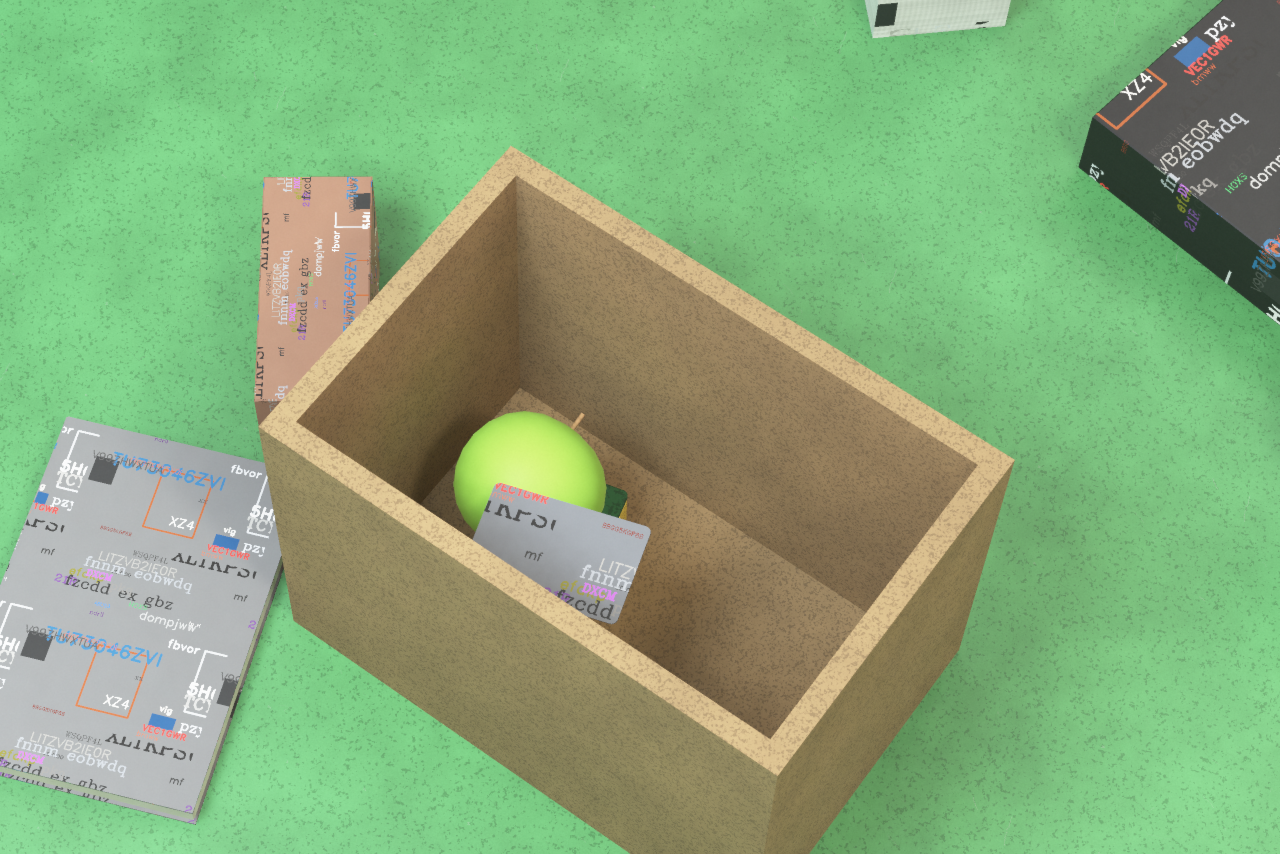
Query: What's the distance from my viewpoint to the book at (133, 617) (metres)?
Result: It's 1.58 metres away.
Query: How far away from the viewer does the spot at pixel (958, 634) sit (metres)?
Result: It's about 1.57 metres away.
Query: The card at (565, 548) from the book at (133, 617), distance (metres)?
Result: Close to 0.25 metres.
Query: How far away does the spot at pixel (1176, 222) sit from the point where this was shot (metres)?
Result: Maybe 1.72 metres.
